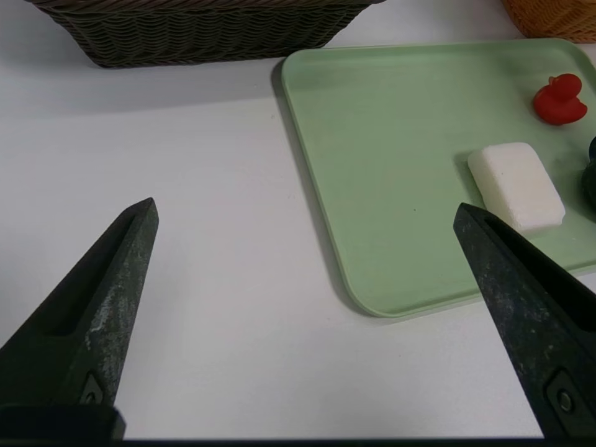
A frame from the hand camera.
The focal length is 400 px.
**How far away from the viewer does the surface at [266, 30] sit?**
Roughly 348 millimetres

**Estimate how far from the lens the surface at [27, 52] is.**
Roughly 342 millimetres

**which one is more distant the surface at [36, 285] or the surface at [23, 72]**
The surface at [23, 72]

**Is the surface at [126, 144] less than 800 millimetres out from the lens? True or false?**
True

